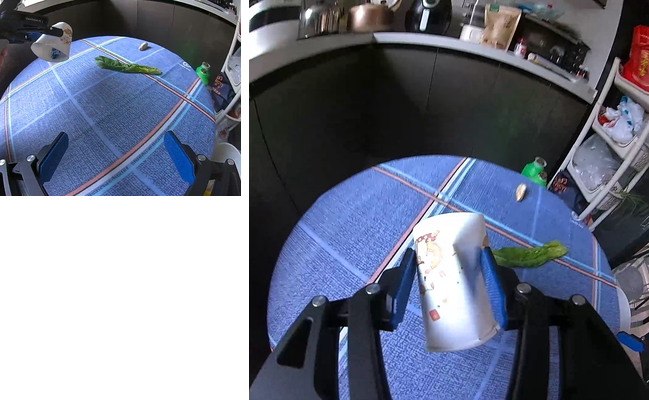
Can you tell how far the table at pixel (112, 110) is from the camera?
Options: 63.1 centimetres | 113.3 centimetres | 35.2 centimetres | 19.6 centimetres
19.6 centimetres
Identify whichever of the green bottle at pixel (203, 72) and the cup at pixel (54, 47) lies farther from the camera.
Options: the cup | the green bottle
the green bottle
I want to know how far the small beige shell-like scrap at pixel (142, 45) is from the camera.
Options: 33.8 centimetres | 64.9 centimetres | 17.6 centimetres | 9.2 centimetres
33.8 centimetres
